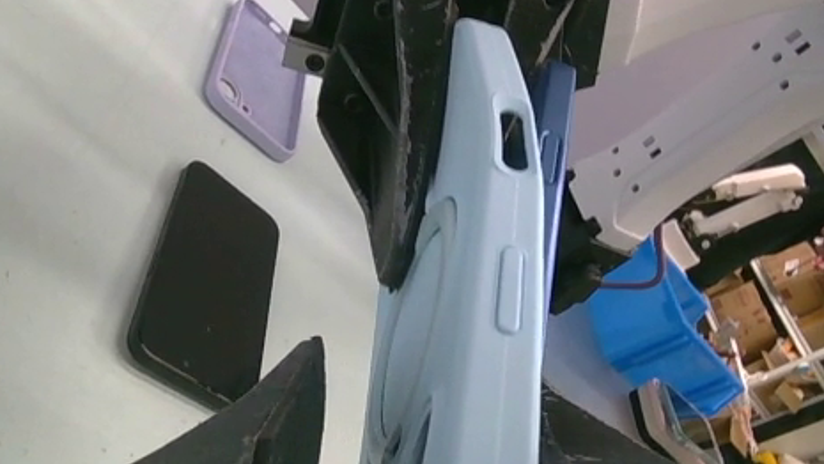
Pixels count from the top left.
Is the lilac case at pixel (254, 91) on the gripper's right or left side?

left

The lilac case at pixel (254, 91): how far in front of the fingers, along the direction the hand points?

approximately 33.7 centimetres

